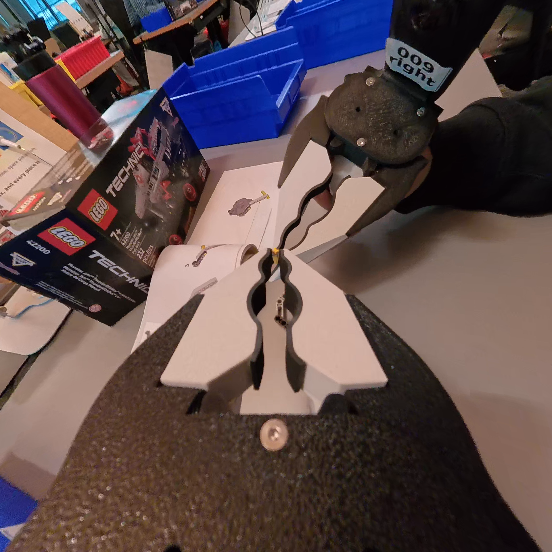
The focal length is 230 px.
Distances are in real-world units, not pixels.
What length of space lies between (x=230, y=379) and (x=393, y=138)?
0.177 m

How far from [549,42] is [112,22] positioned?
3838 mm

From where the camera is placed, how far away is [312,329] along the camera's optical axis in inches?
3.18

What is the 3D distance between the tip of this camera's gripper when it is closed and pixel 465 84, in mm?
463

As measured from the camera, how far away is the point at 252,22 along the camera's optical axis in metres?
1.053

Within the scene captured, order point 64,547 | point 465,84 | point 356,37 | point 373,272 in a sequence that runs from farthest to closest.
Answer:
point 356,37, point 465,84, point 373,272, point 64,547

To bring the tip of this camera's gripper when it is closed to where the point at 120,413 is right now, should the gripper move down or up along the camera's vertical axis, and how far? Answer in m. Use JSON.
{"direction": "down", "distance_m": 0.048}

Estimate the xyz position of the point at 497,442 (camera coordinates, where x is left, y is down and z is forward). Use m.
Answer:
(-0.145, 0.109, 0.152)

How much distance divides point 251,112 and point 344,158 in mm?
322

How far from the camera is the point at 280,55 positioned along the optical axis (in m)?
0.489

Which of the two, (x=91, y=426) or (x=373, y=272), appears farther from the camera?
(x=373, y=272)

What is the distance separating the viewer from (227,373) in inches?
2.61

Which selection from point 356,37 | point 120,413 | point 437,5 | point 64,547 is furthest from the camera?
point 356,37

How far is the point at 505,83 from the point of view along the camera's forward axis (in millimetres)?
792

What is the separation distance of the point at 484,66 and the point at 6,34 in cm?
257.3

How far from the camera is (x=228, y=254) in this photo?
0.840ft

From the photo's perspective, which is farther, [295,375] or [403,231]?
[403,231]

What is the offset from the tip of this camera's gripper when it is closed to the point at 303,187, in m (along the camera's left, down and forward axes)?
(-0.020, -0.049, 0.014)

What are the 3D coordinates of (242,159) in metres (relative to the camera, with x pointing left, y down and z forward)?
(0.064, -0.219, 0.438)

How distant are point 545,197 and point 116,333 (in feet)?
1.568

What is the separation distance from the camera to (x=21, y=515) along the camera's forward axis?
0.188 meters

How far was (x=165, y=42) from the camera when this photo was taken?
8.243ft

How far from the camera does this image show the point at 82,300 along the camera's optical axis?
0.265 metres

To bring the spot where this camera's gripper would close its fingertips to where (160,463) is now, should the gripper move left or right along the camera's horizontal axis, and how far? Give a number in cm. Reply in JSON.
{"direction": "left", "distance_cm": 2.3}

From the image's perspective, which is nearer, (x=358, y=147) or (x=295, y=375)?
(x=295, y=375)

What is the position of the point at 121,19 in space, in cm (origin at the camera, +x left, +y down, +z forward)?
(171.5, -285.2, 257.5)

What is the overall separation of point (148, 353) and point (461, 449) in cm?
8.5
